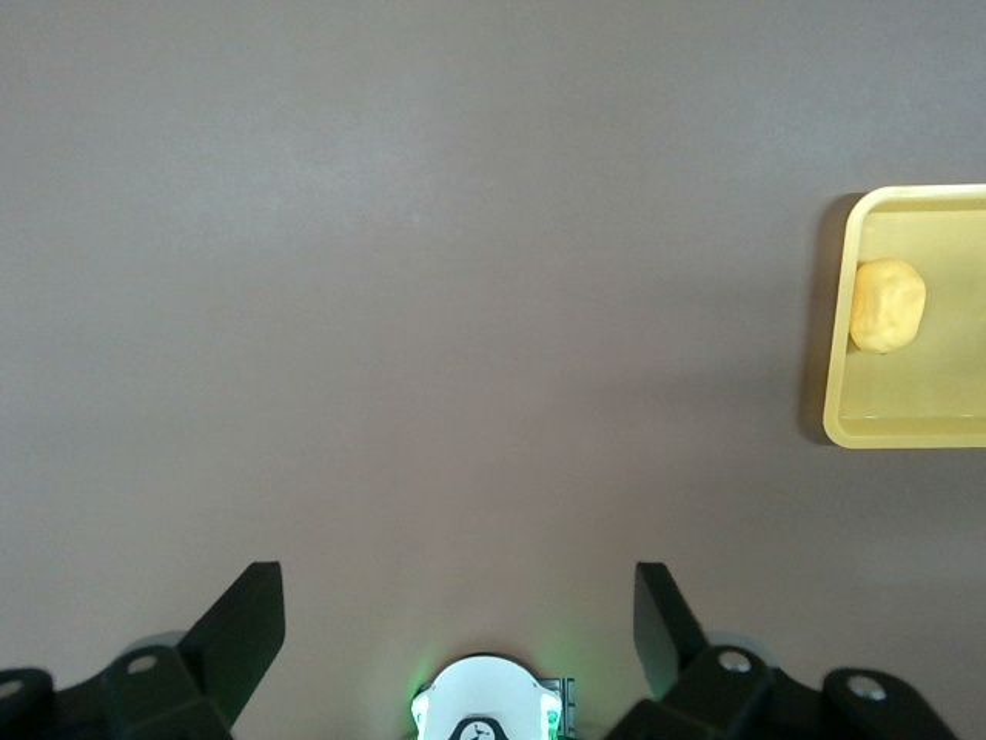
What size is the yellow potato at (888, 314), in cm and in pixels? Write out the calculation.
Real size: about 8.8 cm
Endpoints: (888, 259), (888, 350)
Size in pixels = 350 - 259 = 91 px
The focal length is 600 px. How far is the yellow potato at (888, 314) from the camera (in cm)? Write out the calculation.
Distance from the camera = focal length * real size / size in pixels = 600 * 8.8 / 91 = 58.0 cm
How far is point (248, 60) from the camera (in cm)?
57.3
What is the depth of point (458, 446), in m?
0.658
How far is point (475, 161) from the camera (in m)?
0.587
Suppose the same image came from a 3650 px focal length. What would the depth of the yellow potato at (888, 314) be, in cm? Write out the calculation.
Distance from the camera = focal length * real size / size in pixels = 3650 * 8.8 / 91 = 353.0 cm
